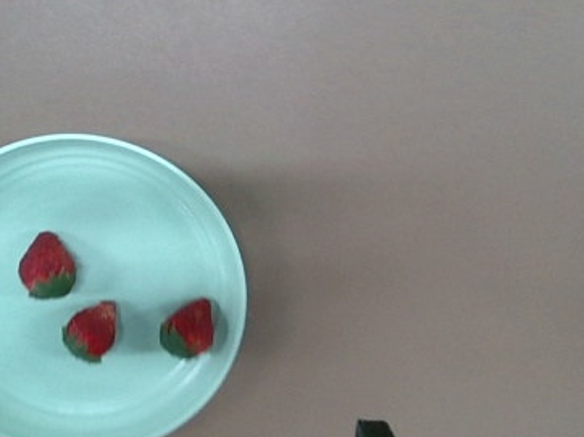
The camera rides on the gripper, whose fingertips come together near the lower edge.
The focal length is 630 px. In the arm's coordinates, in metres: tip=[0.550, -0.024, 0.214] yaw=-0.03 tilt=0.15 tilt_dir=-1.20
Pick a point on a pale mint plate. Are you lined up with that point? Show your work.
Pale mint plate: pixel (150, 242)
Where the gripper would land: (172, 219)
Error right in the image ~ -0.015 m
Error up in the image ~ -0.014 m
Image right, in the arm's axes = (cos(yaw), sin(yaw)) = (cos(-0.03), sin(-0.03)) = (1.000, -0.030)
Image up, in the arm's axes = (-sin(yaw), cos(yaw)) = (0.030, 1.000)
Move = error right * image right + error up * image up = -0.015 * (1.000, -0.030) + (-0.014) * (0.030, 1.000) = (-0.015, -0.014) m
Goal = tip + move = (0.550, -0.024) + (-0.015, -0.014) = (0.535, -0.038) m
Length of the move = sqrt((-0.015)**2 + (-0.014)**2) = 0.021 m
Lined up (within 0.02 m)? 0.021 >= 0.02, so no
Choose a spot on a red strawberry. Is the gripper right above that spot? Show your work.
Red strawberry: pixel (47, 263)
Where the gripper would land: (172, 219)
Error right in the image ~ -0.072 m
Error up in the image ~ -0.017 m
Image right, in the arm's axes = (cos(yaw), sin(yaw)) = (cos(-0.03), sin(-0.03)) = (1.000, -0.030)
Image up, in the arm's axes = (-sin(yaw), cos(yaw)) = (0.030, 1.000)
Move = error right * image right + error up * image up = -0.072 * (1.000, -0.030) + (-0.017) * (0.030, 1.000) = (-0.073, -0.015) m
Goal = tip + move = (0.550, -0.024) + (-0.073, -0.015) = (0.477, -0.039) m
Length of the move = sqrt((-0.073)**2 + (-0.015)**2) = 0.075 m
Lined up (within 0.02 m)? 0.075 >= 0.02, so no
